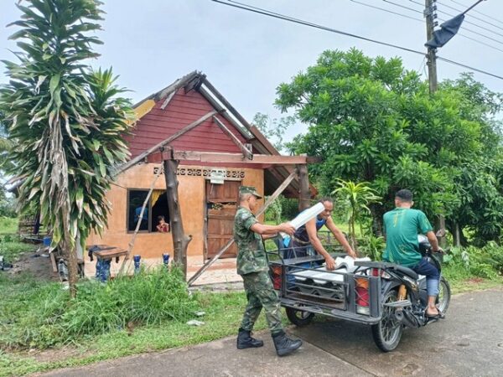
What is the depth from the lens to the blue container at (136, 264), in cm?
613.7
